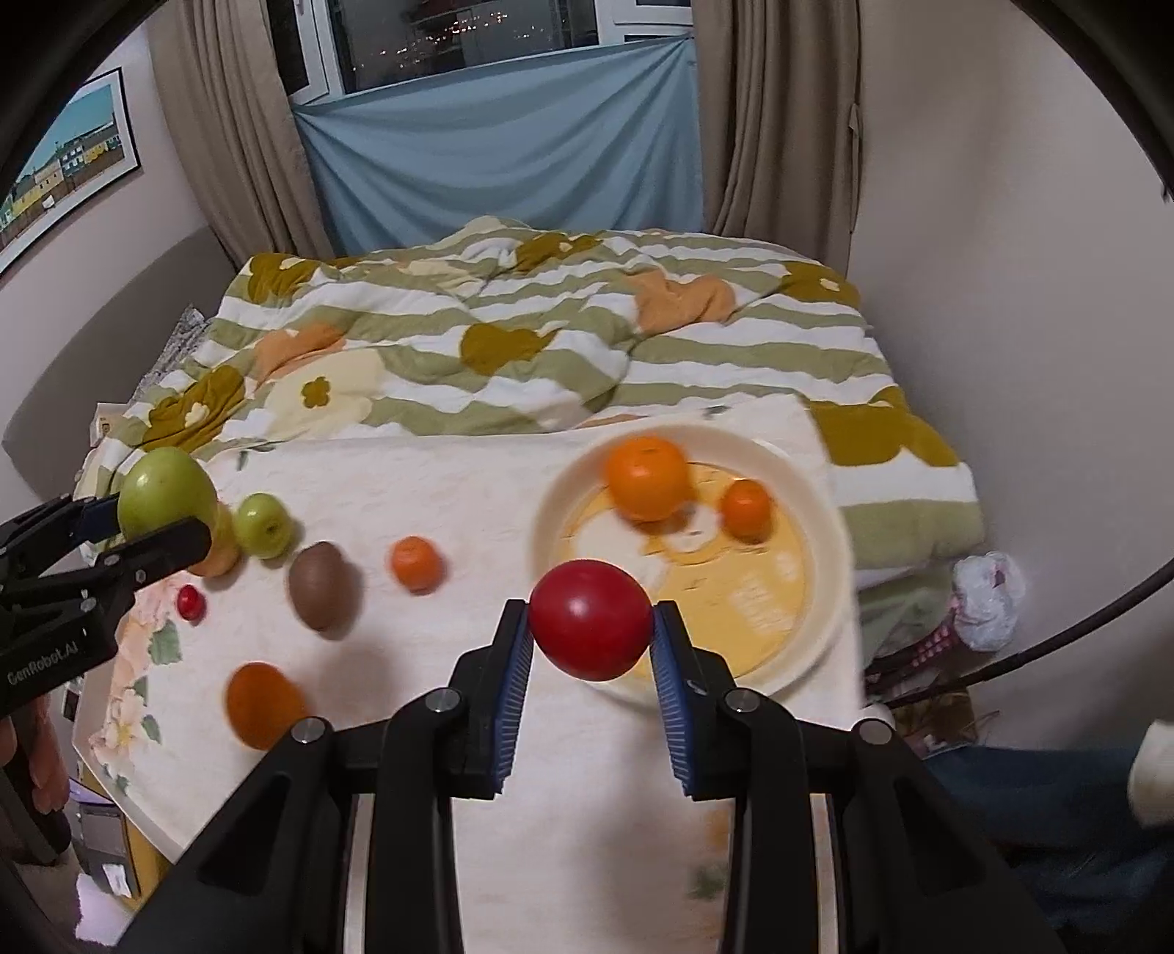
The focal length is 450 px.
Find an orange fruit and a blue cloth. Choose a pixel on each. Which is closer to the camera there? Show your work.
Orange fruit: at (646, 472), depth ≈ 27.4 cm
Blue cloth: at (572, 140), depth ≈ 106.3 cm
Depths: 27.4 < 106.3
Closer: orange fruit
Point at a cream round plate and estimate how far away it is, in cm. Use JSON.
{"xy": [723, 452], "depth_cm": 31.4}
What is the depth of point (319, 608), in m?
0.255
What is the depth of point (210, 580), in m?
0.305
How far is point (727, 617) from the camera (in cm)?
25.5
